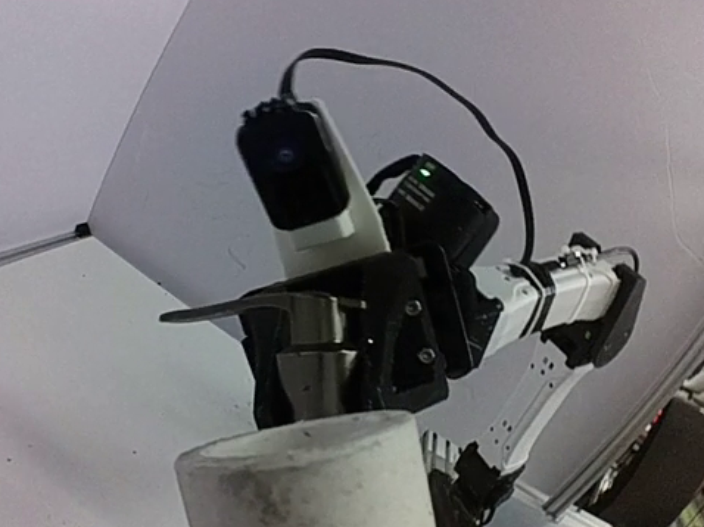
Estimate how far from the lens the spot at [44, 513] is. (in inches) 14.6 in.
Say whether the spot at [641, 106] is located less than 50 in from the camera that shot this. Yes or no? Yes.
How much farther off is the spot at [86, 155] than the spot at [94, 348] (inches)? 5.7 in.
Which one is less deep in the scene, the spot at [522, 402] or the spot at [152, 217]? The spot at [522, 402].
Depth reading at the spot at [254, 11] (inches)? 29.1 in.
